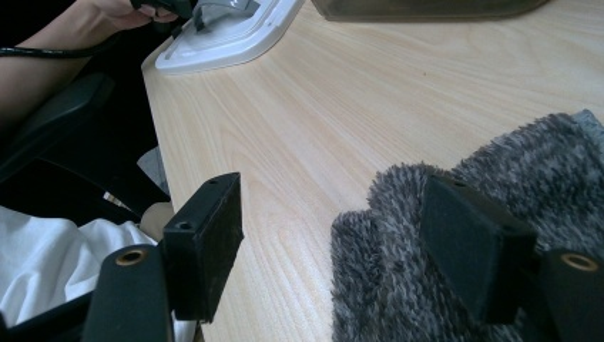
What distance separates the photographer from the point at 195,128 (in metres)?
0.311

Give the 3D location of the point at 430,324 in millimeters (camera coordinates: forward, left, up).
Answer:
(91, -38, -45)

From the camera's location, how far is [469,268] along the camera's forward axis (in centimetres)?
7.0

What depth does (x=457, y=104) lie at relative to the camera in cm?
17.7

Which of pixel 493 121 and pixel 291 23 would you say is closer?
pixel 493 121

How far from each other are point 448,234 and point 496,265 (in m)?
0.017

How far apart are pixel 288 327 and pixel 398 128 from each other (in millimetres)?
127

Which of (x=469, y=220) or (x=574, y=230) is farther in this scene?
(x=574, y=230)

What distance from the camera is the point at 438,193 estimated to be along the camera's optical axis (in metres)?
0.083

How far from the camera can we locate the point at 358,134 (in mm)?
201

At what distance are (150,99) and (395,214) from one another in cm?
40.5

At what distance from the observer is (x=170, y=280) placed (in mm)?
69

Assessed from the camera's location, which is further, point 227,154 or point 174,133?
point 174,133

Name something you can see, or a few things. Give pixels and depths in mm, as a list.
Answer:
- grey fuzzy cloth (533,180): 110 mm

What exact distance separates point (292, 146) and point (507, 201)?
14.3cm

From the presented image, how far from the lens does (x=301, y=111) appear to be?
0.243 m

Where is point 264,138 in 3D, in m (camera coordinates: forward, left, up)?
(0.247, 0.030, 0.025)

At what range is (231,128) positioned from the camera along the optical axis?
0.279 meters
